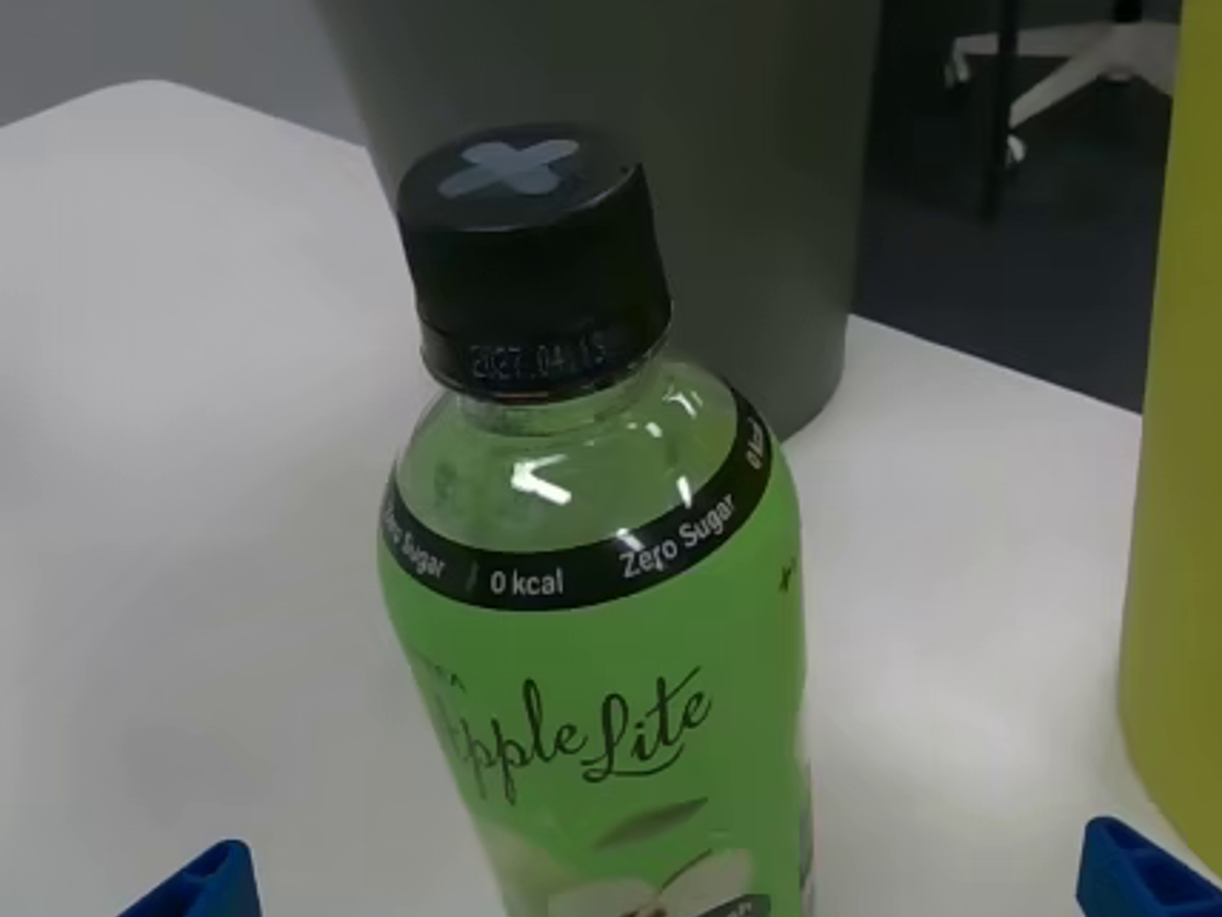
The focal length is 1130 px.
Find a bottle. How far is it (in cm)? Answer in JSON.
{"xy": [598, 669], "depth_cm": 14.4}
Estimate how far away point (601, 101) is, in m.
0.303
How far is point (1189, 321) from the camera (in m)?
0.213
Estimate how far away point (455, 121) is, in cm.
31.7
